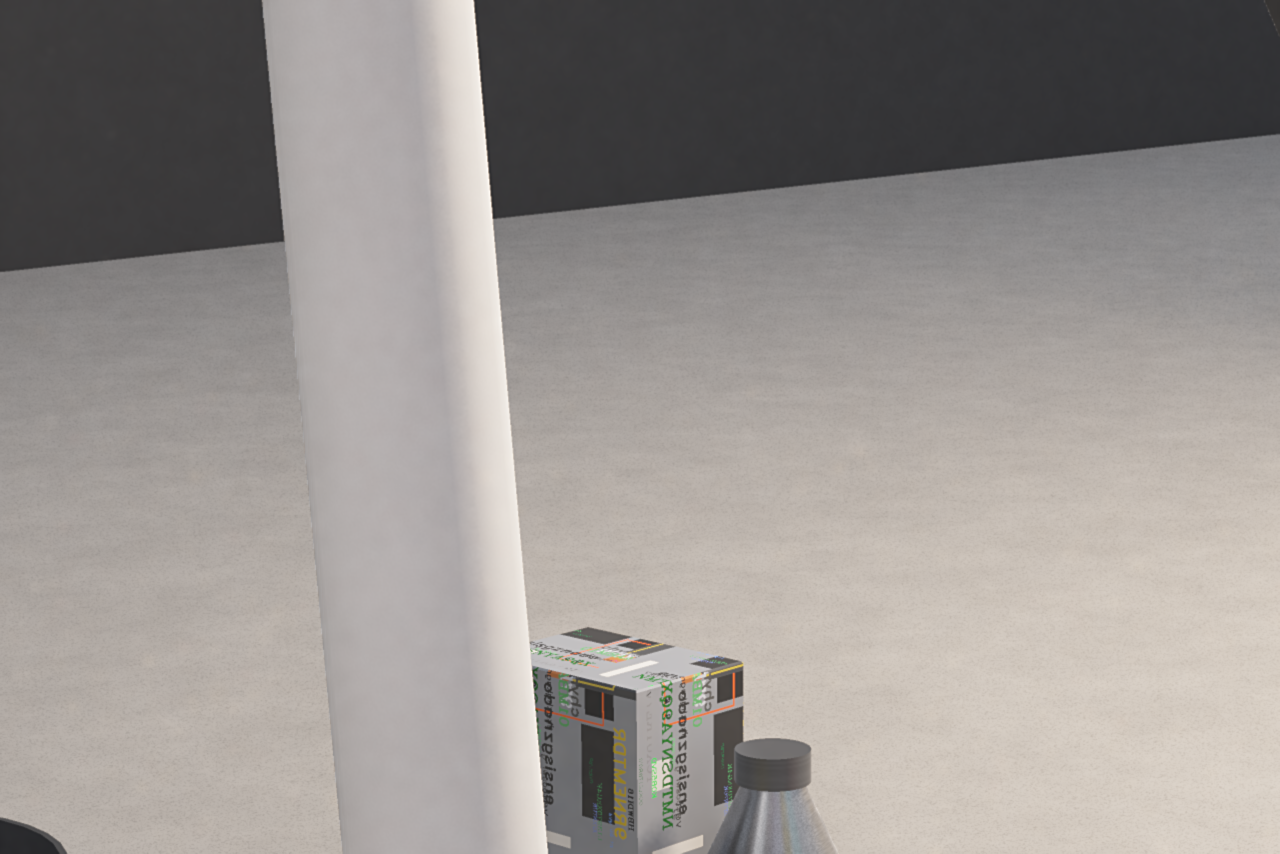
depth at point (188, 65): 13.0 ft
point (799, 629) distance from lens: 6.6 ft
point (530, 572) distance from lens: 7.1 ft
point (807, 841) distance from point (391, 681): 1.4 ft
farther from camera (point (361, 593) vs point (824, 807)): point (824, 807)
